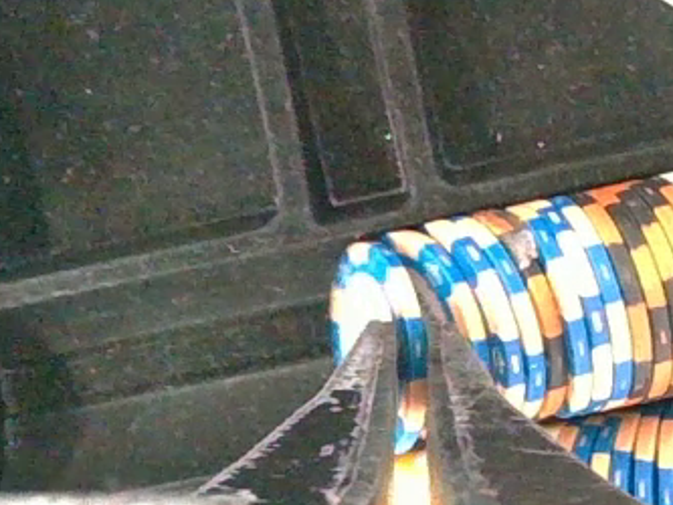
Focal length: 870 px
Q1. If I'm looking through this camera, how far away is the surface at (257, 342)?
Options: 19 cm | 12 cm | 29 cm
A1. 19 cm

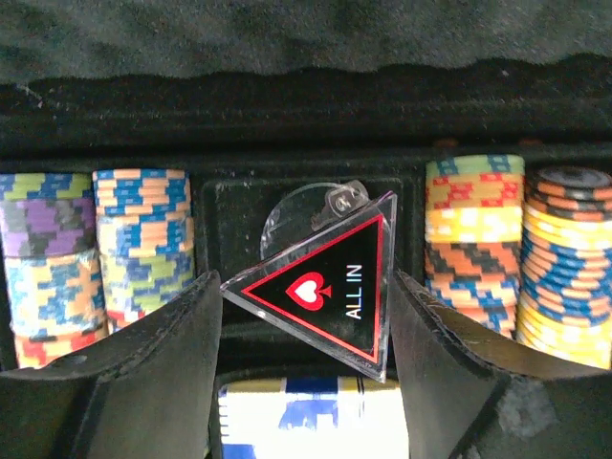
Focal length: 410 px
Q2. If I'm looking through this camera, how far away is the surface at (67, 218)?
Options: 64 cm | 17 cm | 124 cm | 33 cm
A2. 17 cm

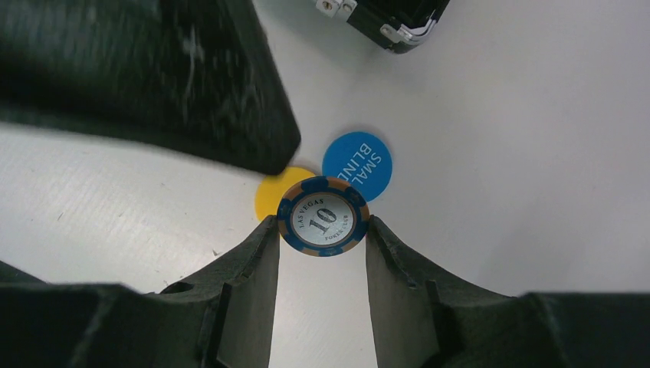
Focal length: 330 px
Q3. If I'm looking through this camera, how far away is the surface at (497, 202)?
Options: 49 cm | 26 cm | 92 cm
A3. 26 cm

